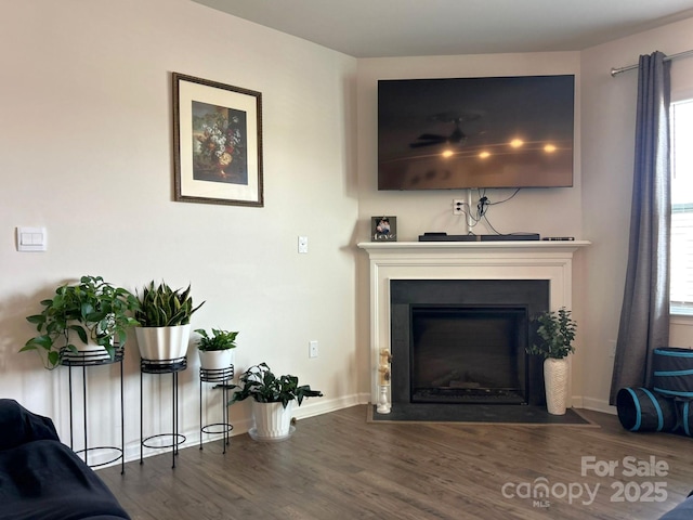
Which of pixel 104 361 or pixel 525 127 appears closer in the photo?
pixel 104 361

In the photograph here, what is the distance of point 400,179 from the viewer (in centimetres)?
374

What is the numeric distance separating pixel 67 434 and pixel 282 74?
2.47m

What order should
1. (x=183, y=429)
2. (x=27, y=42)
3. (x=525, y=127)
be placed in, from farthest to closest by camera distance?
(x=525, y=127), (x=183, y=429), (x=27, y=42)

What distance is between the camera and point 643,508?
221cm

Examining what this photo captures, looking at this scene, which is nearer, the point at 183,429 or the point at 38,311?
the point at 38,311

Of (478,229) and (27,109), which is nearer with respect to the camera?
(27,109)

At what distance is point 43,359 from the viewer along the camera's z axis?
8.32 feet

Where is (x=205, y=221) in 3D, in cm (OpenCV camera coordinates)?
(-84, -23, 312)

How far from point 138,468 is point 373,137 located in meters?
2.65

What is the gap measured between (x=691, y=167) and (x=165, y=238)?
10.7ft

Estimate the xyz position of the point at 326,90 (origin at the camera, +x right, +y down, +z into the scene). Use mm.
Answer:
(-142, -1203, 3738)

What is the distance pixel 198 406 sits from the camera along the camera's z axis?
122 inches

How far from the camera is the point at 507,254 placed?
12.2 ft

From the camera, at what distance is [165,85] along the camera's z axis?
295 cm

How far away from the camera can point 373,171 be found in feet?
12.8

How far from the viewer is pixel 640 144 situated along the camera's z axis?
11.2 feet

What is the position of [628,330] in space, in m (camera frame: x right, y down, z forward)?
(1.82, 0.46, 3.39)

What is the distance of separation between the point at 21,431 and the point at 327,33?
282 centimetres

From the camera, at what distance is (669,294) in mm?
3344

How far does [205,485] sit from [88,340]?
874 mm

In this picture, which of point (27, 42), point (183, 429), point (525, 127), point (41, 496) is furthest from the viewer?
point (525, 127)

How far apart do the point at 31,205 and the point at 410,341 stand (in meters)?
2.53
